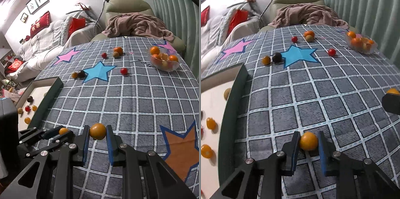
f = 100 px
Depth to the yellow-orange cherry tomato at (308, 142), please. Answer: 0.104 m
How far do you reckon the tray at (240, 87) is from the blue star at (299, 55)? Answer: 0.167 m
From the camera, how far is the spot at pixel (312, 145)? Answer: 0.104 m
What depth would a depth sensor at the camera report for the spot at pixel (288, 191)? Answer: 0.083 m
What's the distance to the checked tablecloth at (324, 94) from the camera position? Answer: 0.169 m
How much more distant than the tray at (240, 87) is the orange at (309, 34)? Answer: 0.143 m
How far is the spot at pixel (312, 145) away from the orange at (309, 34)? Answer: 0.354 m
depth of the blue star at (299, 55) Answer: 0.253 m
